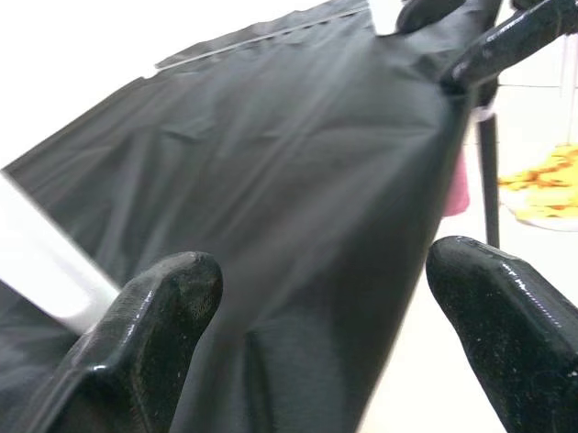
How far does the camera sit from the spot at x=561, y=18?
0.198 metres
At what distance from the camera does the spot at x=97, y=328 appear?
0.065 metres
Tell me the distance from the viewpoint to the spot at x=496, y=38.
0.206 metres
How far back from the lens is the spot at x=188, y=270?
0.087 metres
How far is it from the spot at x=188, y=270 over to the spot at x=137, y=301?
0.018 metres
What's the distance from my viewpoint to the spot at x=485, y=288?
0.075 metres
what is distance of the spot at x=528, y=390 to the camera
0.064 metres
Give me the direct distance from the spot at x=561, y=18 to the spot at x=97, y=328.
0.255 metres
